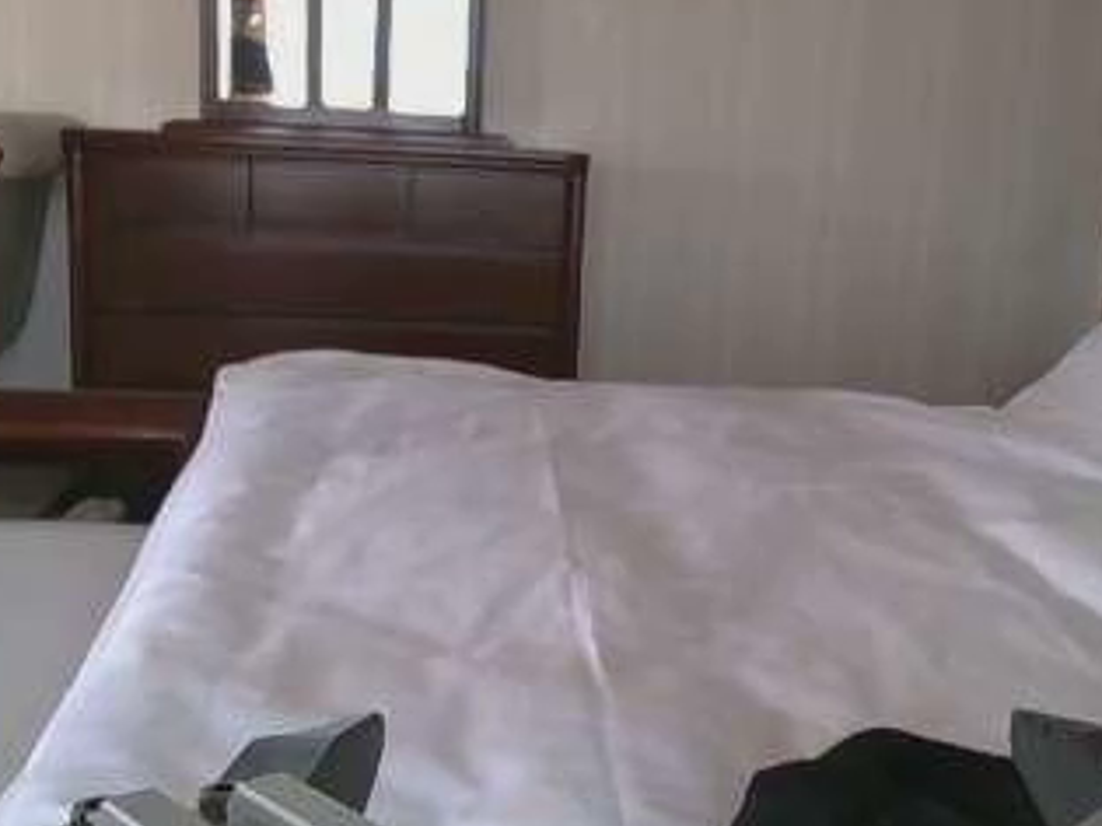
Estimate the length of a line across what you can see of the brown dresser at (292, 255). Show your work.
Actual span ≈ 112.1 cm
Edge pixels: (75, 255), (578, 255)
Span in pixels = 578 - 75 = 503 px
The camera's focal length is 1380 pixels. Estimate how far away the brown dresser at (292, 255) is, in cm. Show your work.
Depth = focal length × actual span / span in pixels = 1380 × 112.1 / 503 = 307.6 cm
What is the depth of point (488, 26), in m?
3.51
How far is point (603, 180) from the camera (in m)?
3.65
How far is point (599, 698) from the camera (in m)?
0.76
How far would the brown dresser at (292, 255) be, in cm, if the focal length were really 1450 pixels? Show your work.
Depth = focal length × actual span / span in pixels = 1450 × 112.1 / 503 = 323.2 cm
